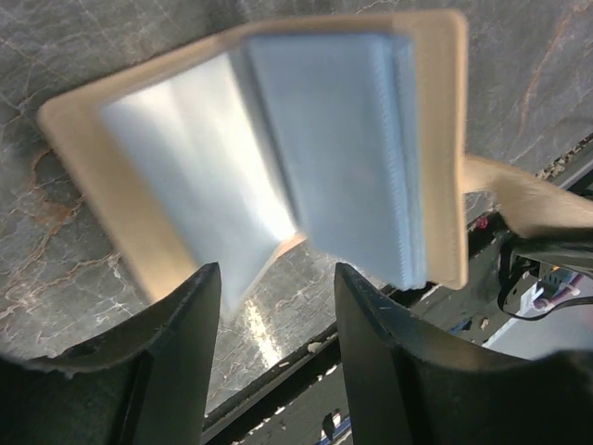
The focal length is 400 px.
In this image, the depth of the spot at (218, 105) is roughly 154 mm.
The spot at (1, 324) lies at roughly 138 mm from the camera.
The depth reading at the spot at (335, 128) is 129 mm.
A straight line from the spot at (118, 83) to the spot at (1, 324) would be 95 mm long.
